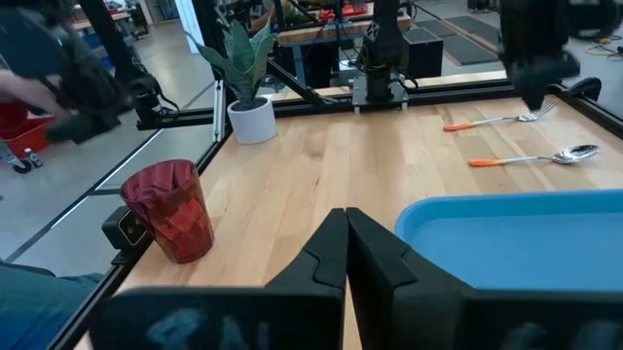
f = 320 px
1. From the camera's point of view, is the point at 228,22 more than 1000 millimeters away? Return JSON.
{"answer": false}
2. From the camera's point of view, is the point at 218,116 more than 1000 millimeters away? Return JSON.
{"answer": false}
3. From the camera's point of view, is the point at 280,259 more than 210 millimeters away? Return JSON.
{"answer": true}
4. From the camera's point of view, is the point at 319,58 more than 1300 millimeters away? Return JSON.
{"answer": true}
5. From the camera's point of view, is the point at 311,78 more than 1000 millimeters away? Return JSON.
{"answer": true}
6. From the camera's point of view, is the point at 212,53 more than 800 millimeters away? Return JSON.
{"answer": false}
